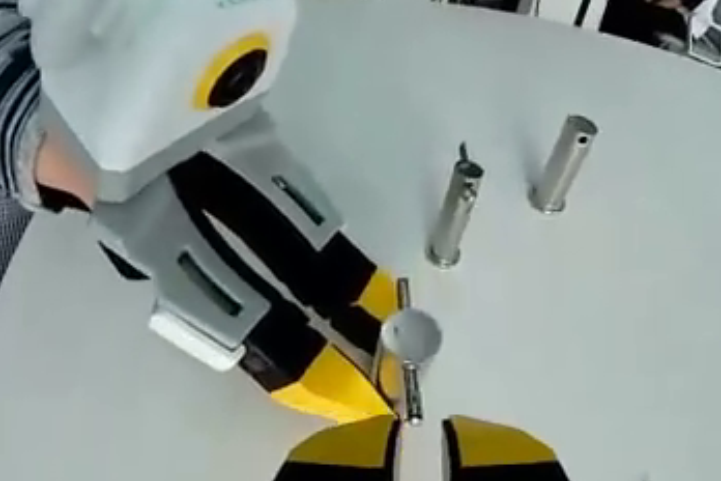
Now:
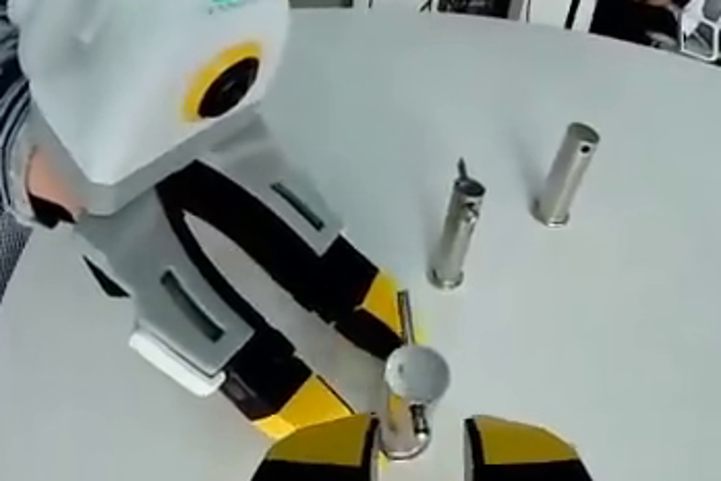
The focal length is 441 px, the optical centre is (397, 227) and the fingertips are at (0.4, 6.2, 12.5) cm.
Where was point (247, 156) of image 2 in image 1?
[251, 148]
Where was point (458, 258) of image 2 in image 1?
[456, 235]
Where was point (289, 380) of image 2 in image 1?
[305, 350]
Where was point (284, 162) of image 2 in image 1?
[287, 155]
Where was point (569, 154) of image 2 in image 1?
[568, 144]
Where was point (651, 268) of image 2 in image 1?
[643, 259]
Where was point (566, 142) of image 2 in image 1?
[565, 132]
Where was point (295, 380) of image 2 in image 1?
[311, 349]
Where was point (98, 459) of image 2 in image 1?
[108, 436]
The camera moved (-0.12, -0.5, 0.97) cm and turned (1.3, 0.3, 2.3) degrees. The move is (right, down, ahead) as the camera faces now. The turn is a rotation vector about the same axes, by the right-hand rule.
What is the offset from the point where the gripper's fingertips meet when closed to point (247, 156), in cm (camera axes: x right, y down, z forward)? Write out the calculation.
Match in image 1: (251, 148)
Lens distortion: small
With the camera's turn undone = (251, 148) rotated by (-1.3, -0.3, -2.3) degrees = (246, 164)
Disparity in y = 164 - 156 = 8 px, too small to triangulate
Estimated depth ≈ 16.1 cm
Right of the camera ≈ -5.7 cm
Down from the camera ≈ -2.7 cm
From the fingertips = (right, down, depth) - fingertips = (-5.7, -2.7, 16.1) - (0.4, 6.2, 12.5) = (-6.1, -8.9, 3.6) cm
Is that point where the fingertips would close? no
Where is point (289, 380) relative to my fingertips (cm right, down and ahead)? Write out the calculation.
Match in image 1: (305, 350)
Lens distortion: too large to triangulate
Estimated depth ≈ 13.1 cm
Right of the camera ≈ -3.4 cm
Down from the camera ≈ 4.9 cm
From the fingertips = (right, down, depth) - fingertips = (-3.4, 4.9, 13.1) - (0.4, 6.2, 12.5) = (-3.8, -1.3, 0.6) cm
Is that point where the fingertips would close? maybe
